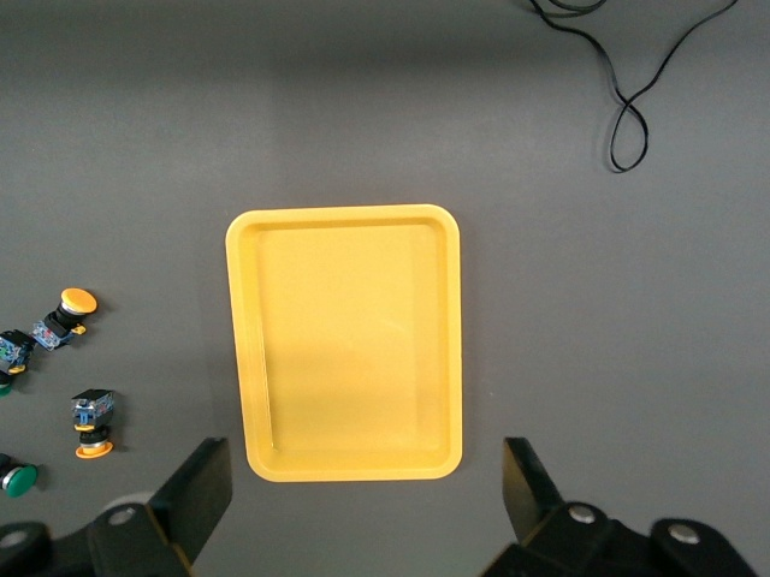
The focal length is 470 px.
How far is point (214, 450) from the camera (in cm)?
13.9
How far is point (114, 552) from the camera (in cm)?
9.1
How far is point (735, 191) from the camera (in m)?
0.528
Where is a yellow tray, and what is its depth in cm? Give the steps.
Location: (241, 348)
Opposite edges: (342, 207), (351, 479)
Size in pixels = sqrt((351 - 342)**2 + (479 - 207)**2) = 272 px
Physical size ~ 33.2 cm
Depth = focal length * physical size / size in pixels = 470 * 33.2 / 272 = 57.4 cm
